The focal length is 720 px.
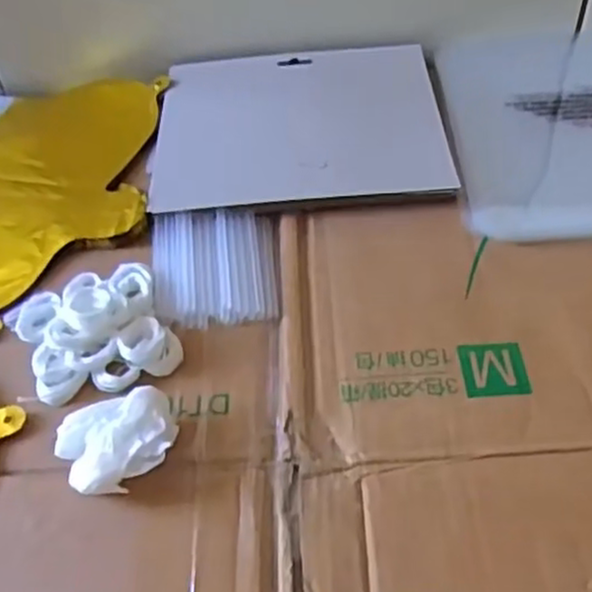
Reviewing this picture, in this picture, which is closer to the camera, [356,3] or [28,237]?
[28,237]

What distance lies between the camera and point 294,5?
2.518ft

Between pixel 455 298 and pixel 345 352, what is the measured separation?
0.07 m

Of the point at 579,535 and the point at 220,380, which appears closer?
the point at 579,535

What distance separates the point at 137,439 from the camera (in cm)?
34.2

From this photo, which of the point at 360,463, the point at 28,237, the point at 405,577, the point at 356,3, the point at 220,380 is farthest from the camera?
the point at 356,3

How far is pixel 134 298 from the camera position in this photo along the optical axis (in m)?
0.41

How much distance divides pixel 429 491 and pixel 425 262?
0.15 meters

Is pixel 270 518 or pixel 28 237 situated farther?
pixel 28 237

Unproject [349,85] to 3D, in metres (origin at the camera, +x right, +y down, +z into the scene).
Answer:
(0.039, -0.152, 0.522)

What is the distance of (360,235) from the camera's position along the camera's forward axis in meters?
0.45

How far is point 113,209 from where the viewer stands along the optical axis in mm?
472

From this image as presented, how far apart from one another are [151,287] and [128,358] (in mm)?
53

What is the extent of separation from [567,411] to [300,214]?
20.3cm

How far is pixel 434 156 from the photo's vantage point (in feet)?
1.53

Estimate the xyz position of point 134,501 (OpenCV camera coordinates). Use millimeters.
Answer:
(-76, 96, 342)

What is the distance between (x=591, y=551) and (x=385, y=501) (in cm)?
9.3

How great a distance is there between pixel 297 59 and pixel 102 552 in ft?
1.27

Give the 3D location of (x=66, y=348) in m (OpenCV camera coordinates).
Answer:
(-0.123, 0.028, 0.392)

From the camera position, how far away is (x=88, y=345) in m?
0.39

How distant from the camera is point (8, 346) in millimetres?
409

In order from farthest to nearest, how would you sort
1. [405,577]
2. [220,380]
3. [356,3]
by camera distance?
[356,3], [220,380], [405,577]

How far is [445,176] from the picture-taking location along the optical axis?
1.498 ft
